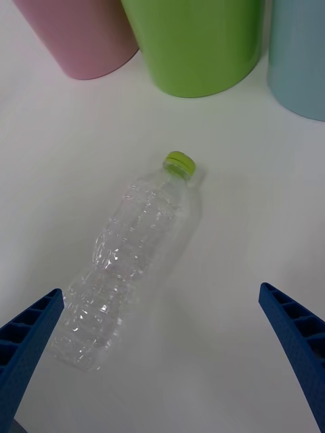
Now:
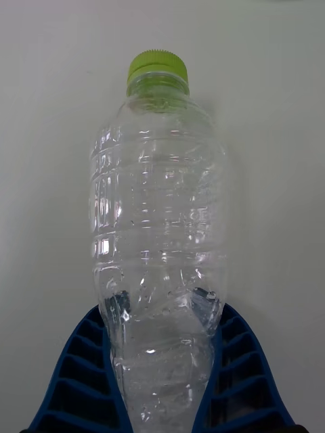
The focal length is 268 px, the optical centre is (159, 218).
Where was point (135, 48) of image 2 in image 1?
[107, 126]
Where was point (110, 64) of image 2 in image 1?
[93, 136]
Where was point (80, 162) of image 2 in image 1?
[76, 196]
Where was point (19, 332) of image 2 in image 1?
[42, 294]
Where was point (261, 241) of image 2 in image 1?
[171, 232]
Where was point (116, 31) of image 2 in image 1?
[96, 115]
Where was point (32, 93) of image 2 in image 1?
[45, 154]
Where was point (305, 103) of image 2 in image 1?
[197, 157]
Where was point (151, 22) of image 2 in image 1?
[116, 110]
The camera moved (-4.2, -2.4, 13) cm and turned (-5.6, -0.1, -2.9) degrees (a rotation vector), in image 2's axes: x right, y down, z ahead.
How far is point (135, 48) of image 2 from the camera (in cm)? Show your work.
Match in image 1: (107, 126)
Lens distortion: too large to triangulate
Depth ≈ 21.3 cm
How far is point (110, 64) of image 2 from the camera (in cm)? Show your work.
Match in image 1: (93, 136)
Lens distortion: small
Corrected for the turn = (93, 136) rotated by (5.6, 0.1, 2.9) degrees = (96, 103)
Parallax in y = 103 - 64 = 39 px
Pixels from centre = 103 - 218 = -115 px
Depth = (focal length * move down - pixels from centre * move ahead) / parallax = (268 * (-2.4) - (-115) * 13) / 39 = (-643.2 - (-1495)) / 39 = 851.8 / 39 = 21.8 cm
